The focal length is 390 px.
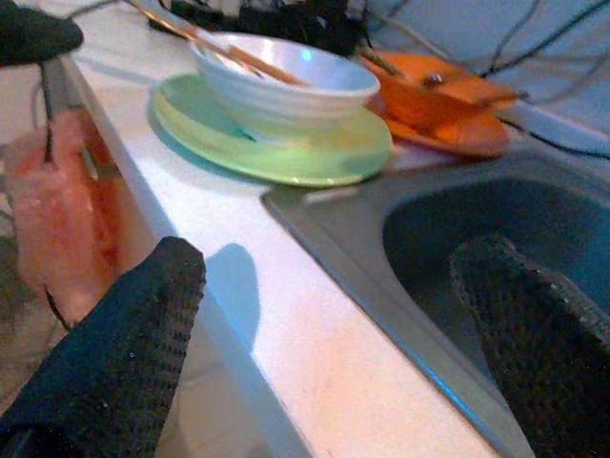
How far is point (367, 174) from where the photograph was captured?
0.992 ft

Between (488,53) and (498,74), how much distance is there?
3.4cm

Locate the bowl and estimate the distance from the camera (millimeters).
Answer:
(295,103), 268 millimeters

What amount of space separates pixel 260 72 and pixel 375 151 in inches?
4.75

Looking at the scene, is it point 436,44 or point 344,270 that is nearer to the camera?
point 344,270

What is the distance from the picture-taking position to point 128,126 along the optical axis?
317mm

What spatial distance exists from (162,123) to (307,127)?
0.375 feet

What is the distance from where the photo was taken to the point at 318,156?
0.314 m

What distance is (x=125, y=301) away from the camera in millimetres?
67

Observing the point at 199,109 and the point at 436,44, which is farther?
the point at 436,44

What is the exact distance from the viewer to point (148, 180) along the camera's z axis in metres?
0.260

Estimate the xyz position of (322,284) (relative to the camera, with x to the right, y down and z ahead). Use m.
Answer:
(0.012, 0.034, 0.208)

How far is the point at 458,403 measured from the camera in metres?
0.160

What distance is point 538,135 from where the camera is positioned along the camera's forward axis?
51.3 cm

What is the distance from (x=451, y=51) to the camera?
23.29 inches

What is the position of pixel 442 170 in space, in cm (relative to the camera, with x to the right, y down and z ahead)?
(14.0, -5.1, 37.5)

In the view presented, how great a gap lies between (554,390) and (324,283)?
145 millimetres

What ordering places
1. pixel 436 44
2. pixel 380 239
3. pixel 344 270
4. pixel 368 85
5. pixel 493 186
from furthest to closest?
1. pixel 436 44
2. pixel 493 186
3. pixel 368 85
4. pixel 380 239
5. pixel 344 270
